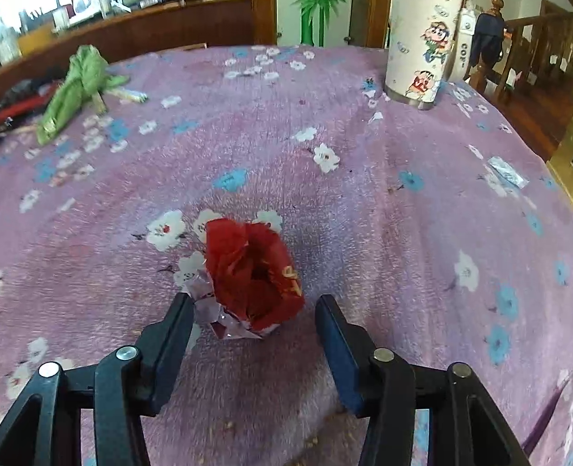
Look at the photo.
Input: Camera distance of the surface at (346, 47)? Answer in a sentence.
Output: Its depth is about 394 mm.
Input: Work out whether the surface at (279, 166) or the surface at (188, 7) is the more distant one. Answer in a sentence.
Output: The surface at (188, 7) lies farther out.
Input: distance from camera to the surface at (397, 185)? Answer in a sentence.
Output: It's 192 mm away.
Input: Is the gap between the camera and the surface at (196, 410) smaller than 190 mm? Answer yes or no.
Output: yes
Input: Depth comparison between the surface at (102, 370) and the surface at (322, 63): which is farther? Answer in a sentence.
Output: The surface at (322, 63) sits farther back.
